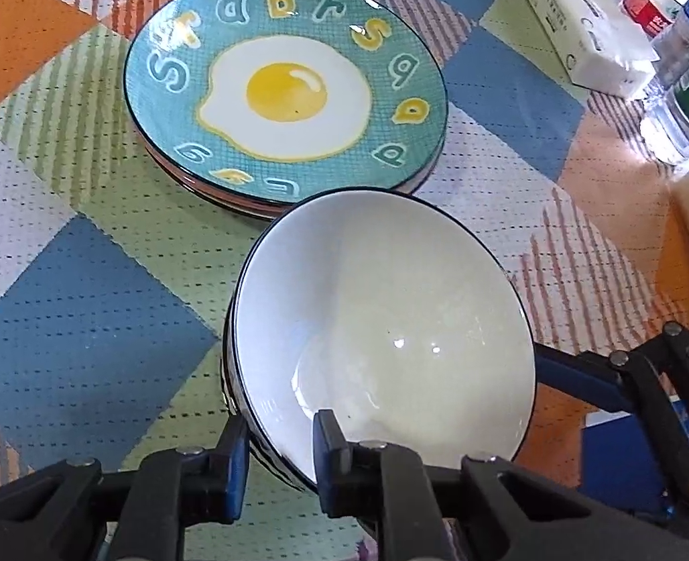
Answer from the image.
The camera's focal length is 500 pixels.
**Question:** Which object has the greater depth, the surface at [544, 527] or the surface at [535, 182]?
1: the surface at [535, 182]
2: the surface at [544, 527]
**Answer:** 1

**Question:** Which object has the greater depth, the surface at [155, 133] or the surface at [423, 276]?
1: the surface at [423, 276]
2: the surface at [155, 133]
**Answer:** 2

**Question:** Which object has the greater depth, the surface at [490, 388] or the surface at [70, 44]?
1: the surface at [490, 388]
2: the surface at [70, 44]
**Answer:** 2

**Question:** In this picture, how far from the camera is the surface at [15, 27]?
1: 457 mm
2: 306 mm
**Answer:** 2

